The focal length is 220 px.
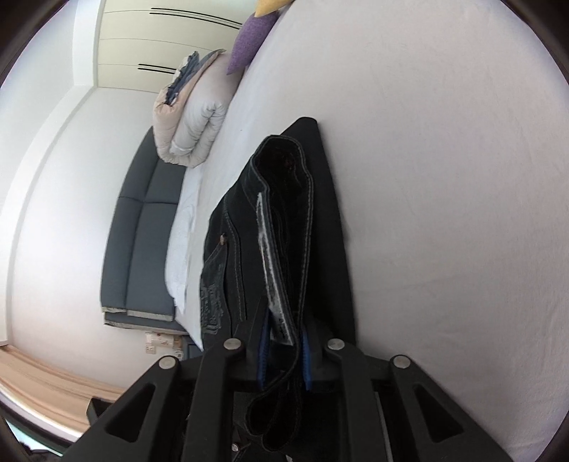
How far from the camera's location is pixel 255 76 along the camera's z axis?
0.512m

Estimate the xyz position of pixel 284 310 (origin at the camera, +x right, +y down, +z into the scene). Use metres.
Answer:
(0.000, 0.032, 0.100)

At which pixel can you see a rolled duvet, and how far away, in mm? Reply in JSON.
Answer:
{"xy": [196, 117], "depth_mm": 857}

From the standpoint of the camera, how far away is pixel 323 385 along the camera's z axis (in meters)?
0.065

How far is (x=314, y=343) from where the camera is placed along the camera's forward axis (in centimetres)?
8.1

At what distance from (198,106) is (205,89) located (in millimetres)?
95

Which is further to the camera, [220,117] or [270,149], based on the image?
[220,117]

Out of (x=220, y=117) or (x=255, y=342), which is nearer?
(x=255, y=342)

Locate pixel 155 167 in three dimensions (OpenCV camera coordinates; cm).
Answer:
(-102.8, -60.0, 145.0)

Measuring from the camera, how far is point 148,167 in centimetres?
142.1

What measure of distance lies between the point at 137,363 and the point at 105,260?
0.736m

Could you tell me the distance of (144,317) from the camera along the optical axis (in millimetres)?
1120

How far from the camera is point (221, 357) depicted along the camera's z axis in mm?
69

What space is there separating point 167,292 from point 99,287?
588mm

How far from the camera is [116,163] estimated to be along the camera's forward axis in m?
1.392

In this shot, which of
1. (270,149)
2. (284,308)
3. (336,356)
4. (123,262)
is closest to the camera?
(336,356)

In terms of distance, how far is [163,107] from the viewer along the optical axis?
0.781 meters

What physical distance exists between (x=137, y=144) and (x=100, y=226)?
2.745 ft
